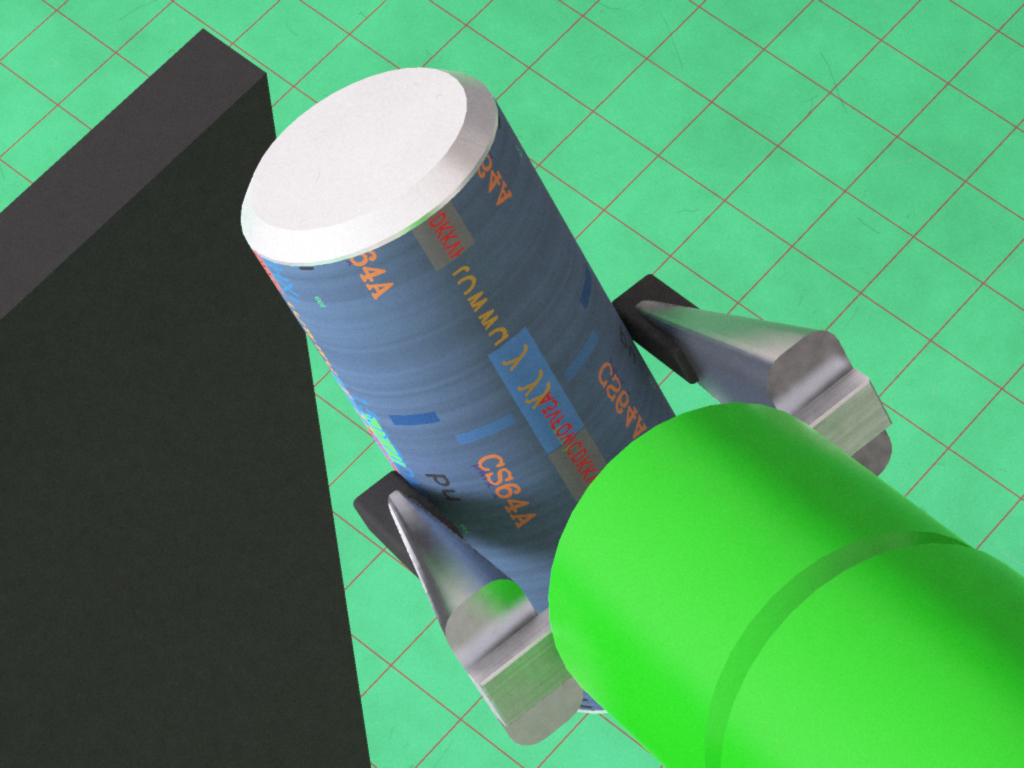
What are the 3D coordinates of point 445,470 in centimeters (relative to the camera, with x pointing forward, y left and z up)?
(64.7, 1.3, -1.6)

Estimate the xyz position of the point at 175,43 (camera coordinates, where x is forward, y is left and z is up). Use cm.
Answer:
(187.5, 18.5, 18.7)

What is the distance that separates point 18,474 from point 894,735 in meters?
0.33

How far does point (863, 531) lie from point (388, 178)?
120 millimetres

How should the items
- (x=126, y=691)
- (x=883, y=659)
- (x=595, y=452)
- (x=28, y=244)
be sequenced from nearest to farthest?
(x=883, y=659)
(x=595, y=452)
(x=28, y=244)
(x=126, y=691)

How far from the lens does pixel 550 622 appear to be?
1.959 feet

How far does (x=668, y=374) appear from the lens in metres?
1.76

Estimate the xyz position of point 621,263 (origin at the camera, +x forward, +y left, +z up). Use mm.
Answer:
(1794, -58, 63)

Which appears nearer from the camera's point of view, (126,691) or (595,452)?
(595,452)

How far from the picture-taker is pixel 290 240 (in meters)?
0.62

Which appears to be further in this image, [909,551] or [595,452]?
[595,452]

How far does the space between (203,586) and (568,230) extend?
0.30m

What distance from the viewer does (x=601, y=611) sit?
1.897 feet

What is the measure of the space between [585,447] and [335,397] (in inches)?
43.85

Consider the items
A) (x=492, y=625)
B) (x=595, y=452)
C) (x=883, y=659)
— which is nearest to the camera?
(x=883, y=659)

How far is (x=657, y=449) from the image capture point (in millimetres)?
586

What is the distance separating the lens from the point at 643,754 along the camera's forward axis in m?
1.65

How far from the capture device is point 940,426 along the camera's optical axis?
5.703 ft

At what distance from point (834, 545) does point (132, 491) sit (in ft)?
1.09

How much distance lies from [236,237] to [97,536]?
88 mm

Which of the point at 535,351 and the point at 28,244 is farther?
the point at 28,244

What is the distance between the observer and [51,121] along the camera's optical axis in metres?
1.85

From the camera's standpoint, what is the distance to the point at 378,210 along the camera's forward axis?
0.61 meters
